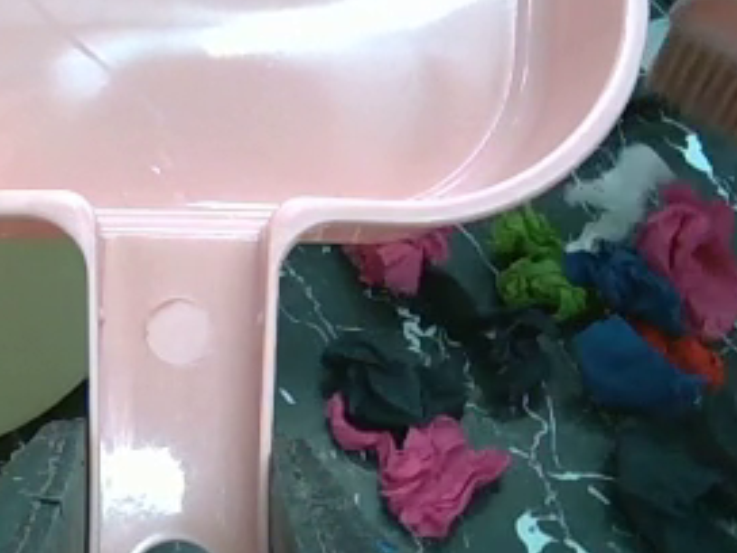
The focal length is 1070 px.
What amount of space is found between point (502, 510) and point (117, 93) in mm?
326

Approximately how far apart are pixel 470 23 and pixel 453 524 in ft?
0.996

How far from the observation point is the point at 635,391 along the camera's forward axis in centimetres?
47.7

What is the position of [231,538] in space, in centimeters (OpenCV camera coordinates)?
(-1.8, 3.5, 14.1)

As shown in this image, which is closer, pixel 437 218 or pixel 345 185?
pixel 437 218

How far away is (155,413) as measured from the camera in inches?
5.59

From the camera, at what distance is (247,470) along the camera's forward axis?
14.3cm

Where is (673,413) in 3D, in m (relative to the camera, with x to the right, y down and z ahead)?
(0.128, 0.059, 0.476)

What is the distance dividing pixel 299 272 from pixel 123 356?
385 millimetres

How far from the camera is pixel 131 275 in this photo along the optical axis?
0.478ft

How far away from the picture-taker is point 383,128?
0.610 ft

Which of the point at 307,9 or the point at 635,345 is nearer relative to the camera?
the point at 307,9

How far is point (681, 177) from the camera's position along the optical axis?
0.586m

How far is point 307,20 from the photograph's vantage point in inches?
7.32

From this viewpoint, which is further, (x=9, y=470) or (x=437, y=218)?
(x=437, y=218)

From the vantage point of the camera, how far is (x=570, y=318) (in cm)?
51.1

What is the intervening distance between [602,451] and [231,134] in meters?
0.341
